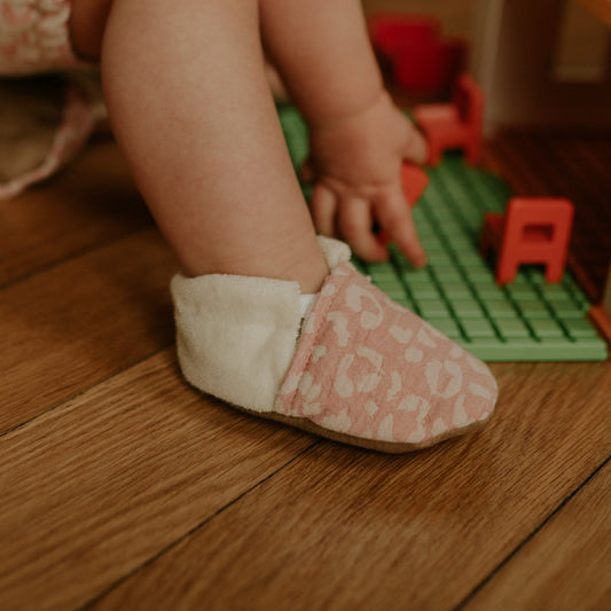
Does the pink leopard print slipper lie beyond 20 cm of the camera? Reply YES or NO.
YES

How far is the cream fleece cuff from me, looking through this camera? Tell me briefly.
The z-distance from the camera to the cream fleece cuff is 39.4 cm.

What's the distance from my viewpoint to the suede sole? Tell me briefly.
The suede sole sits 38.6 cm from the camera.

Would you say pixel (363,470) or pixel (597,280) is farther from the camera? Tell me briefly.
Between pixel (363,470) and pixel (597,280), the object deeper in the scene is pixel (597,280).

